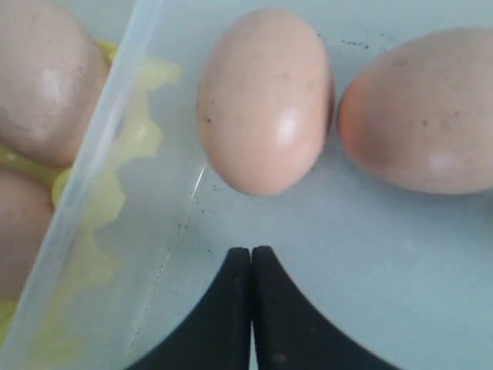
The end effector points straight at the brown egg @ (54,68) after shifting 54 mm left and 63 mm up.
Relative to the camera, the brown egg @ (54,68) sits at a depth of 106 mm.
